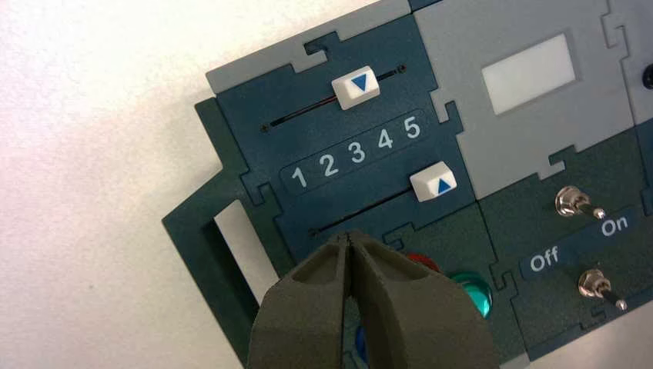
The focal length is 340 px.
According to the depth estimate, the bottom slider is 6.0 inches from the camera.
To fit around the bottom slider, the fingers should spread 0.8 inches.
